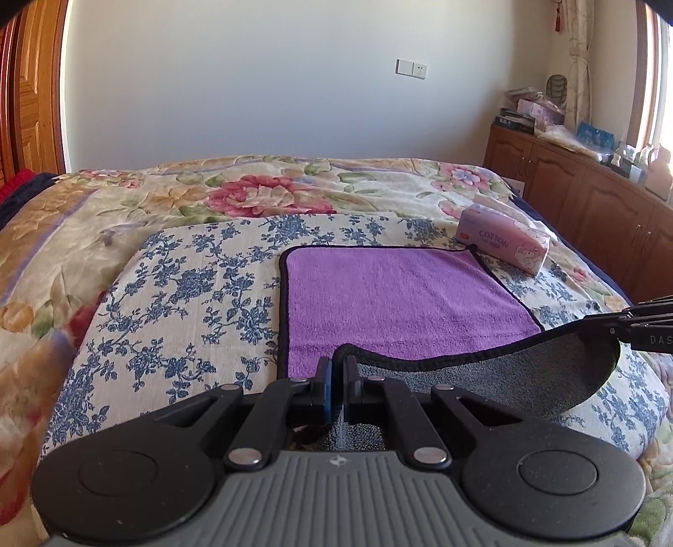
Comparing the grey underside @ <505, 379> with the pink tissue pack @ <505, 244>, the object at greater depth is the pink tissue pack.
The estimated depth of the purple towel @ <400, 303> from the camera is 12.7in.
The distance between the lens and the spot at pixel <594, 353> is 7.2in.
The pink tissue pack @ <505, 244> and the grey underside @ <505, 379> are 12.3in apart.
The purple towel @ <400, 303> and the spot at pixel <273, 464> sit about 10.9in from each other.
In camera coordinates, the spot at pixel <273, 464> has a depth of 2.2in.
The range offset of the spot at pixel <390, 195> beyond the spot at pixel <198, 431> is 24.9in.
